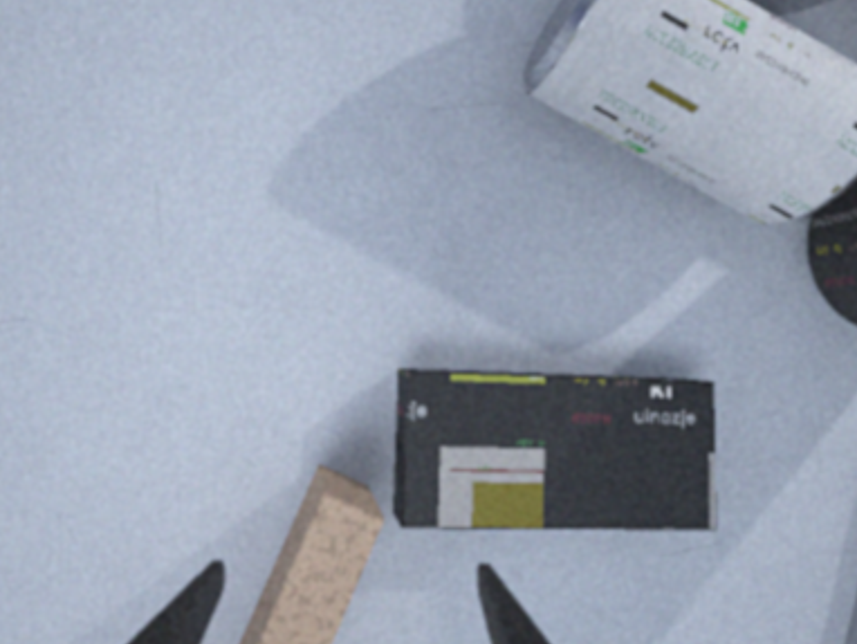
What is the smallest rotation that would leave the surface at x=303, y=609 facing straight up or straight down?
0 deg
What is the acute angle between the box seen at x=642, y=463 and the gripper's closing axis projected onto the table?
2 deg
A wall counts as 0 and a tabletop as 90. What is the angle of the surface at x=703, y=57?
70 deg
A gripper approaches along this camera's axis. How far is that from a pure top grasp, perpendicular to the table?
12 deg
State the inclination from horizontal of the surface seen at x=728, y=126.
47 deg
